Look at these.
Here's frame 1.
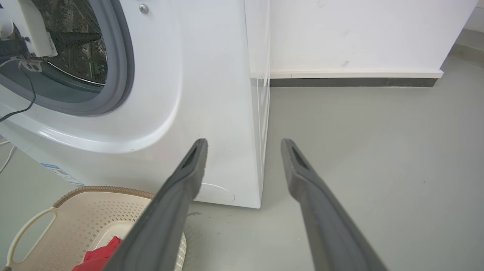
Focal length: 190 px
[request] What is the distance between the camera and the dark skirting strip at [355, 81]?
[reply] Roughly 31 in from the viewpoint.
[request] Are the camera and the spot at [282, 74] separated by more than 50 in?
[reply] no
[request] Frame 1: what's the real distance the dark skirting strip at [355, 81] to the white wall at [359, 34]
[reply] Somewhere around 8 in.
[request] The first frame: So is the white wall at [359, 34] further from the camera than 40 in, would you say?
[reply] no
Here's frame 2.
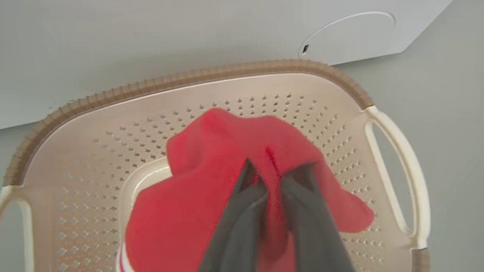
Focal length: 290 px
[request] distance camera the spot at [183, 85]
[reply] Roughly 11 in.
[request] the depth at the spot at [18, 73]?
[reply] Around 12 in.
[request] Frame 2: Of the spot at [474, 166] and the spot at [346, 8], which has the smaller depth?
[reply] The spot at [346, 8], it seems.
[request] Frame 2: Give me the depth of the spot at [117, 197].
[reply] 14 in or so.
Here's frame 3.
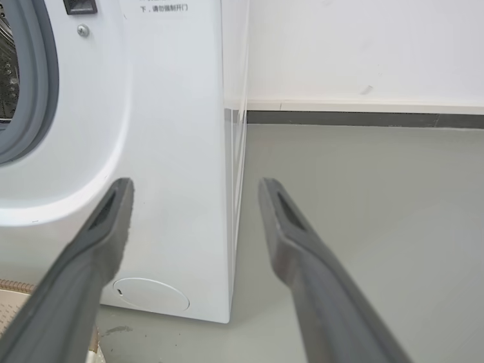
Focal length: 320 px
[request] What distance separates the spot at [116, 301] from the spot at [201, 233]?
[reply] Around 10 in.
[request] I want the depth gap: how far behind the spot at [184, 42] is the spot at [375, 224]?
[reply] I'd say 19 in.
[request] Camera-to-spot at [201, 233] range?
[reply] 14 in from the camera.
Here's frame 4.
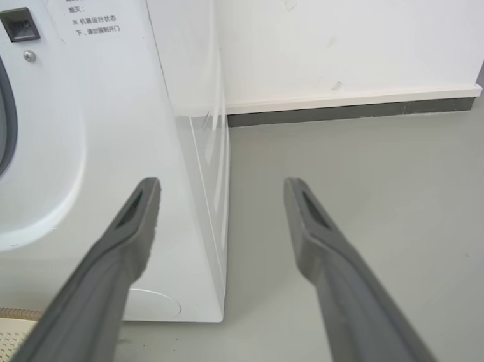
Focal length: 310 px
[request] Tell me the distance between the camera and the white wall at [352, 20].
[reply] It's 30 in away.
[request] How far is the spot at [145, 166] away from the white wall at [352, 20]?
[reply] Just about 28 in.
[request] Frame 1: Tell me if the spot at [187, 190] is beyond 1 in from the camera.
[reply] yes
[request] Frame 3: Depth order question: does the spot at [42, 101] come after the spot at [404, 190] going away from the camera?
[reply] no
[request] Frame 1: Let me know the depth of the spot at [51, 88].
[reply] 13 in from the camera.
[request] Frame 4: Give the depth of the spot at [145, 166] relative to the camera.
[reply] I'd say 11 in.
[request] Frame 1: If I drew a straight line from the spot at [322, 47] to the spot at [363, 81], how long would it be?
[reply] Around 9 in, point to point.
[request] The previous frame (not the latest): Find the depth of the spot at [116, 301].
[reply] Close to 19 in.
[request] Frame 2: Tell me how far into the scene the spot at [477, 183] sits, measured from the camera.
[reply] It's about 14 in away.
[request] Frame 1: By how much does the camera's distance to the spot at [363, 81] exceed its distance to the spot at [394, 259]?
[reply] Looks like 16 in.
